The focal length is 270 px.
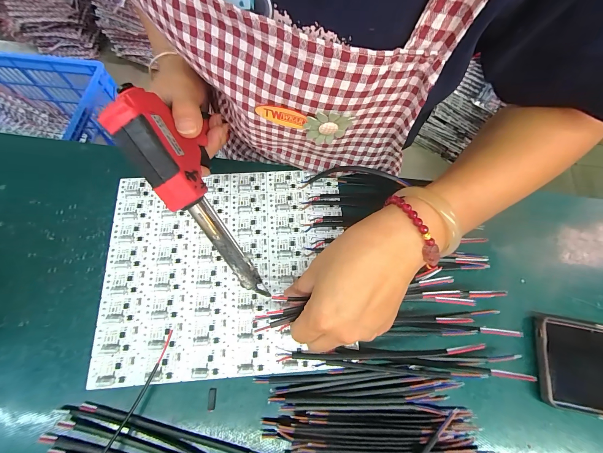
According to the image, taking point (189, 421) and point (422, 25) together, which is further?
point (189, 421)

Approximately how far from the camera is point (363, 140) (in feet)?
0.783

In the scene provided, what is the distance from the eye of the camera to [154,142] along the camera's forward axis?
184 millimetres

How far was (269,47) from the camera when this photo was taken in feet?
0.547

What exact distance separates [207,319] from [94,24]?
5.266 ft

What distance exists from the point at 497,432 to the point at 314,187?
27.6 centimetres

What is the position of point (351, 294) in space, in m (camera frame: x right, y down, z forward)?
(0.034, 0.046, 0.183)

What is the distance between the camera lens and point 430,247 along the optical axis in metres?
0.186

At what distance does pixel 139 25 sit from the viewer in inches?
42.91

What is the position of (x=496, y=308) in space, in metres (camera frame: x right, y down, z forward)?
(0.195, 0.082, 0.268)

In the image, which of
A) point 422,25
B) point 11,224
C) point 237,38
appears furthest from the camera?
point 11,224

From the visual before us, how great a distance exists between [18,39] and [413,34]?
6.087ft

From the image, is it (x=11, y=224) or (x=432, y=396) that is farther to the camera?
(x=11, y=224)

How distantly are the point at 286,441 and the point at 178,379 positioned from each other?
105 mm

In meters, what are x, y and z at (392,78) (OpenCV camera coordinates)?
(0.059, -0.096, 0.174)

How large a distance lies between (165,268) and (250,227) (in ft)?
0.304

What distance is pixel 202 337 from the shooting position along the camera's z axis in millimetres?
245

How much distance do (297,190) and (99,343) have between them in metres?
0.238

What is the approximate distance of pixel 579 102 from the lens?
188mm

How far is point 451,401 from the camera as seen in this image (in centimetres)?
23.8

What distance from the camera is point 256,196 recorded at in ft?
0.970

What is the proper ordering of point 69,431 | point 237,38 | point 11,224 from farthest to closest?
point 11,224
point 69,431
point 237,38

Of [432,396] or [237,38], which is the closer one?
[237,38]
